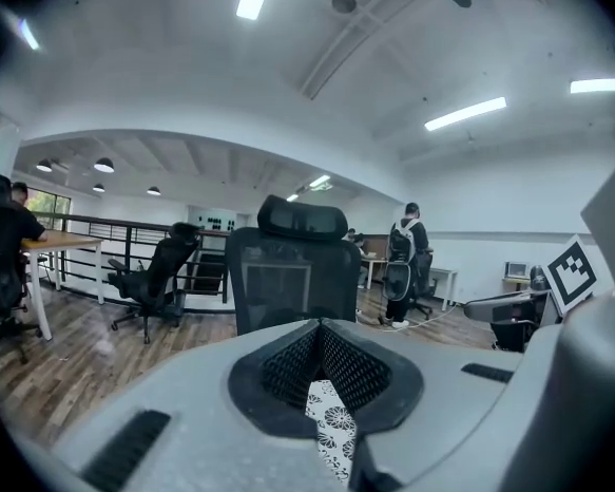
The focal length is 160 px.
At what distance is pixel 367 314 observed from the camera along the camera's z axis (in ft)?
6.804

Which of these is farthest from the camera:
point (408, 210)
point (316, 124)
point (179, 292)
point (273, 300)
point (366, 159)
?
point (366, 159)

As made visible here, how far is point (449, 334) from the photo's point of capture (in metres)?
1.350

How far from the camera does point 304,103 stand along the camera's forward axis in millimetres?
1880

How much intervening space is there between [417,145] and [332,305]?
137.50 inches

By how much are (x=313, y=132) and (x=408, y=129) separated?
5.495ft

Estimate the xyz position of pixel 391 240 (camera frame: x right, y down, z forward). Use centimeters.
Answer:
(93.9, -6.1, 164.6)

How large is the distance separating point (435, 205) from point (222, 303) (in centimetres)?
393.6

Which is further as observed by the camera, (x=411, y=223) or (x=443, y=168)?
(x=443, y=168)

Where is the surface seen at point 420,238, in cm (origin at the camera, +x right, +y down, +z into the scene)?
(121.9, -7.8, 150.2)

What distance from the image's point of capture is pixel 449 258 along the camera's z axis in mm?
2357

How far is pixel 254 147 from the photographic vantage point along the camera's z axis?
1743 mm

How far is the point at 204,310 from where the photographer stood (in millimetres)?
1532

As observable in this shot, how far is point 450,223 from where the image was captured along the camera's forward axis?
7.654 feet

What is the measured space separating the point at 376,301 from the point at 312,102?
3.417 meters

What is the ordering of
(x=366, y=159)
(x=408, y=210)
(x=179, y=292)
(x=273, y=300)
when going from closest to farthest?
(x=273, y=300), (x=179, y=292), (x=408, y=210), (x=366, y=159)

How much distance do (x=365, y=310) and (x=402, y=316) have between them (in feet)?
1.952

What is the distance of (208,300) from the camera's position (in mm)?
1704

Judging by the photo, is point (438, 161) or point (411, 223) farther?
point (438, 161)

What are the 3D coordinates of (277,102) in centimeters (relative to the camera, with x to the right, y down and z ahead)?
(-42.3, -197.3, 172.8)

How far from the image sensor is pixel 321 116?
6.623 feet

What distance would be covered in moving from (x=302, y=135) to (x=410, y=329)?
9.528 feet

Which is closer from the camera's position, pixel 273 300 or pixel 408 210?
pixel 273 300
